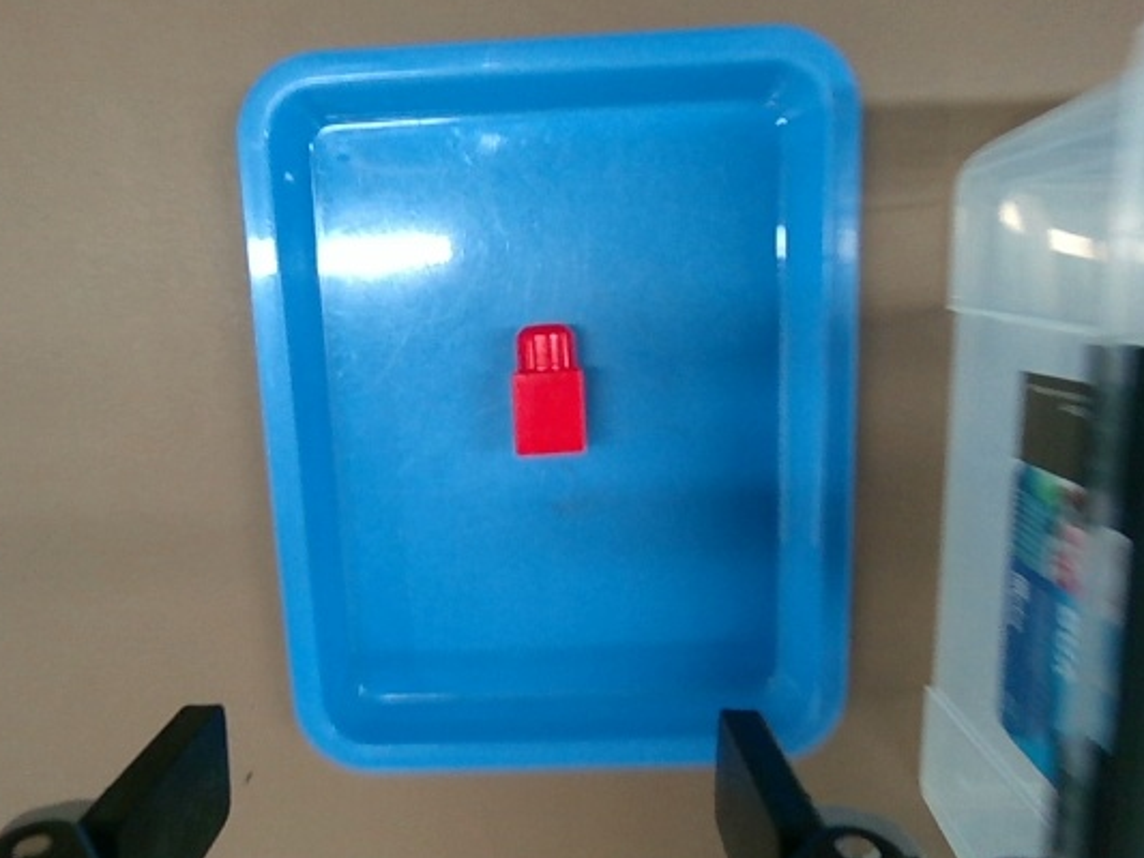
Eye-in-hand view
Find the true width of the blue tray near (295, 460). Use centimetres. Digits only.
26.8

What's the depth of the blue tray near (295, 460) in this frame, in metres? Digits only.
0.384

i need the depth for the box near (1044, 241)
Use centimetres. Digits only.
28.9

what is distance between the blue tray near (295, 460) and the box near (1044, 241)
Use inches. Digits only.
12.3

